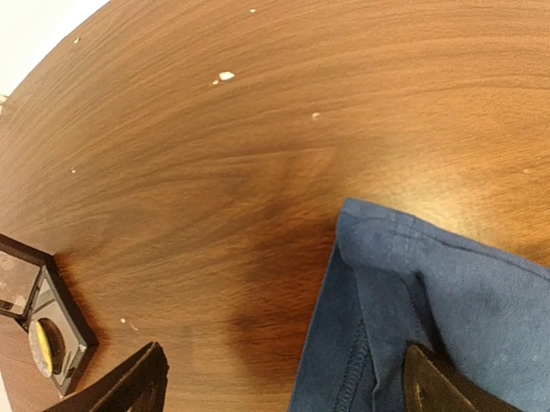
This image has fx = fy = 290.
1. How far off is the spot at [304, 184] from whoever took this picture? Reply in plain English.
The spot at [304, 184] sits 11.6 cm from the camera.
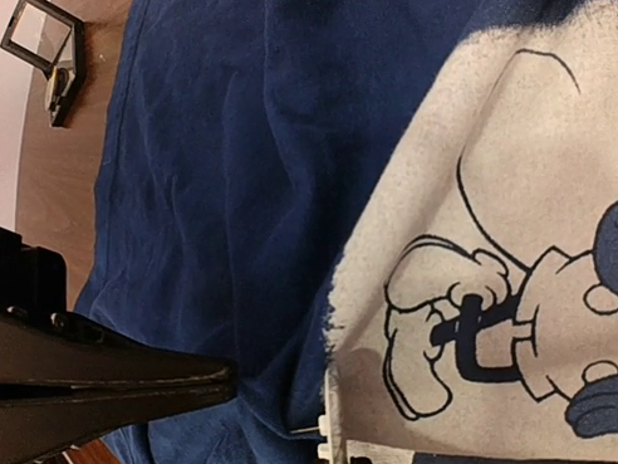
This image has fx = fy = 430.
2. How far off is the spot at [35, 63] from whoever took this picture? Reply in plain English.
The spot at [35, 63] sits 35.0 cm from the camera.
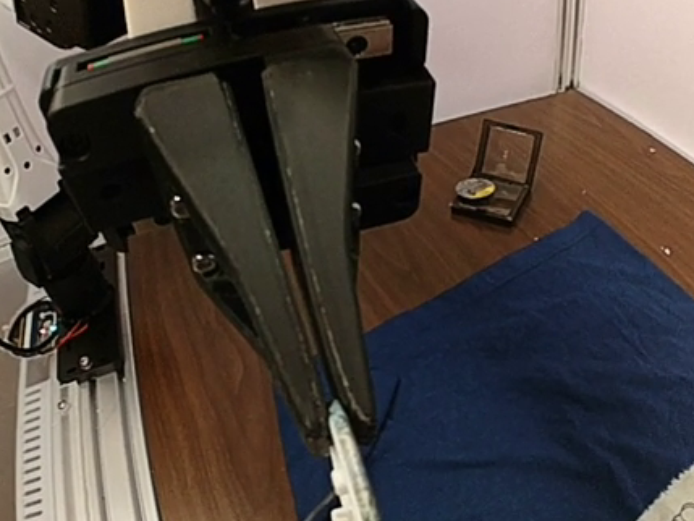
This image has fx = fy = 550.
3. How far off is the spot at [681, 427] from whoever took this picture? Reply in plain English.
The spot at [681, 427] sits 35.0 cm from the camera.
